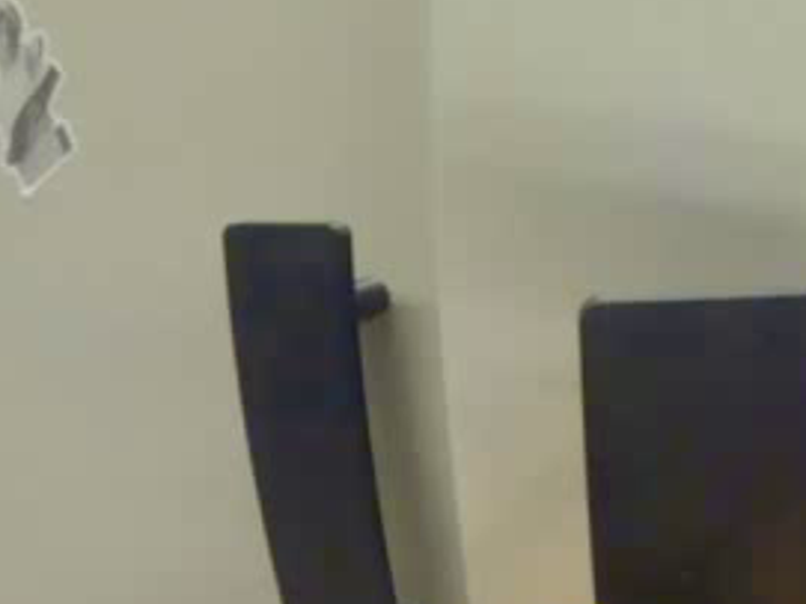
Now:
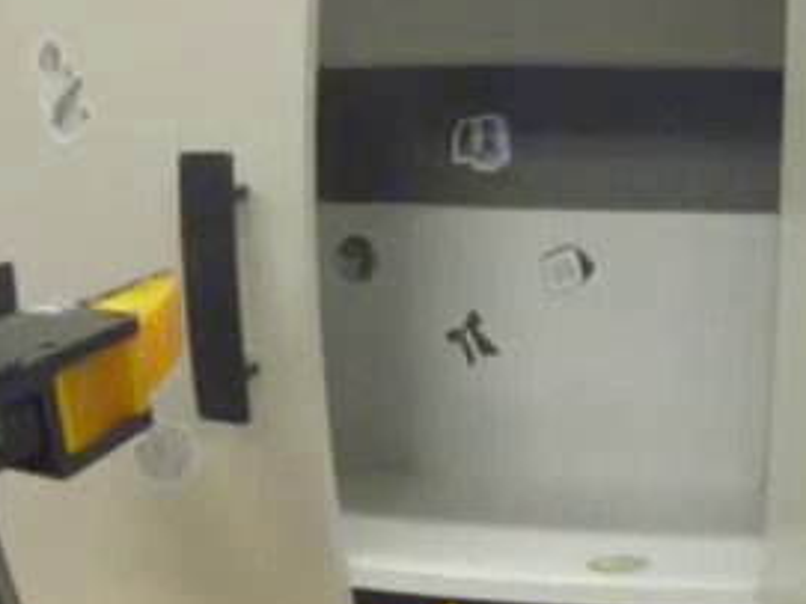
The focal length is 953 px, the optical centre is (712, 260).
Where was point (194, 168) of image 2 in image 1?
[268, 256]
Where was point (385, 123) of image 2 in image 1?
hidden
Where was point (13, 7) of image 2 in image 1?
out of view
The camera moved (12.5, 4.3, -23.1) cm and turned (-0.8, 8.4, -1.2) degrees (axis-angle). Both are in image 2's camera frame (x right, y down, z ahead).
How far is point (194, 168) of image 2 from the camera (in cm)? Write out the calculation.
Match in image 1: (268, 256)
Lens distortion: too large to triangulate
Estimated depth ~ 39.5 cm
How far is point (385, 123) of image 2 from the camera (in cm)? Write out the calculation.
Match in image 1: hidden, so can't triangulate
Estimated depth ~ 78.7 cm
